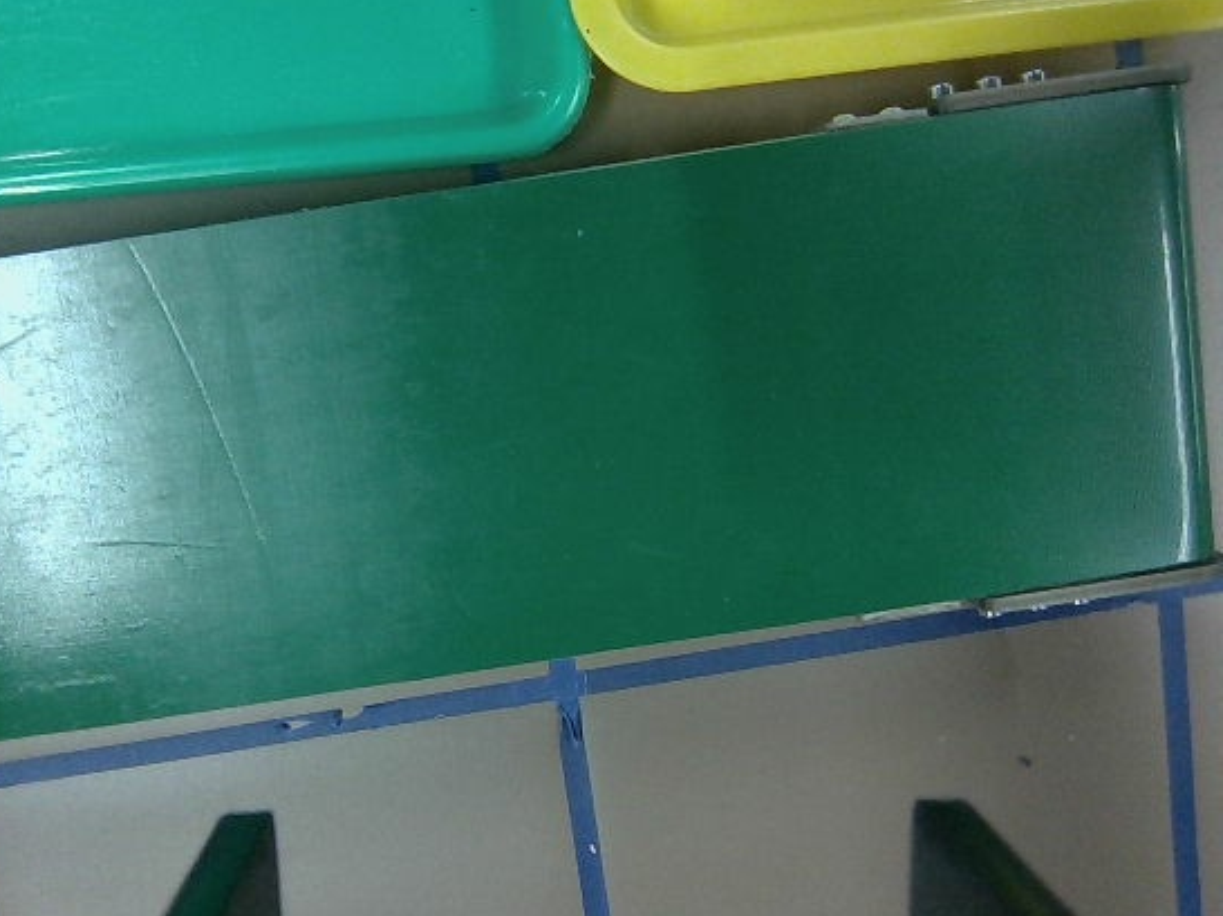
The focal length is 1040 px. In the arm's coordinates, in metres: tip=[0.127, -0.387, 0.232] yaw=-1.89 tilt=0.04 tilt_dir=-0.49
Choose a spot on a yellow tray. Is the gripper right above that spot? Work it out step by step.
Yellow tray: at (688, 1)
Where the gripper would land: (546, 601)
Error right in the picture: about 0.057 m
Error up in the picture: about 0.204 m
Picture right, in the arm's axes = (cos(yaw), sin(yaw)) = (cos(-1.89), sin(-1.89)) = (-0.314, -0.949)
Picture up, in the arm's axes = (-sin(yaw), cos(yaw)) = (0.949, -0.314)
Move = error right * picture right + error up * picture up = 0.057 * (-0.314, -0.949) + 0.204 * (0.949, -0.314) = (0.176, -0.118) m
Goal = tip + move = (0.127, -0.387) + (0.176, -0.118) = (0.303, -0.505) m
Distance to move = sqrt(0.176^2 + (-0.118)^2) = 0.212 m
Lined up (within 0.02 m)? 0.212 >= 0.02, so no
